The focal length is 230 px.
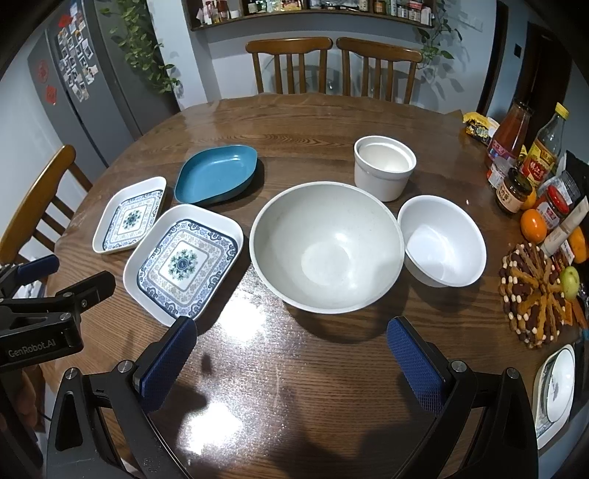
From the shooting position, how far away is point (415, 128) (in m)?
0.40

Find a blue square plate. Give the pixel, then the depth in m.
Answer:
(215, 175), 0.340 m

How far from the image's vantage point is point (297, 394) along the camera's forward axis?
0.587 feet

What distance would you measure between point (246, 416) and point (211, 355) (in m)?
0.07

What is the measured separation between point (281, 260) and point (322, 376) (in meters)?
0.12

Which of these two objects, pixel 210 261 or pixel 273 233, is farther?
pixel 210 261

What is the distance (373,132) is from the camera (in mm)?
389

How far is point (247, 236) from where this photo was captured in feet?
0.90

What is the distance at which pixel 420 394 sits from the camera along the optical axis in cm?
6.7

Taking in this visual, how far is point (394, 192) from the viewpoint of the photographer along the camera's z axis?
26.5cm

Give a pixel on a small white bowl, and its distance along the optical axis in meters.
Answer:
[442,245], 0.240 meters

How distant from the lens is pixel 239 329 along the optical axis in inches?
8.49

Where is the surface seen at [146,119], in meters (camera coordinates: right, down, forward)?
(-0.854, -0.774, 0.959)

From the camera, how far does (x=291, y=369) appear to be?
7.58 inches

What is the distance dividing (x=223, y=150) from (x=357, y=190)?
0.25m

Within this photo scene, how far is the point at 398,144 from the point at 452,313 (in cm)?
22.8

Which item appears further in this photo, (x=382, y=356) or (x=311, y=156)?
(x=311, y=156)

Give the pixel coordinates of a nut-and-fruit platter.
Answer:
(534, 294)

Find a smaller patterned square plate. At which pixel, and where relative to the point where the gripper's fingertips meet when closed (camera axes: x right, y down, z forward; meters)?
[129,217], offset (-0.281, -0.095, 0.184)

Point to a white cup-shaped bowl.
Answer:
[385, 167]

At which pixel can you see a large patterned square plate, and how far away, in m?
(184, 263), 0.258 m

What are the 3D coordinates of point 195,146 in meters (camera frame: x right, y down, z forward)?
(-0.205, -0.221, 0.411)

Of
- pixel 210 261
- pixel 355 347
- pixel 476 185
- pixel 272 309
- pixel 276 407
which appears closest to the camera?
pixel 276 407
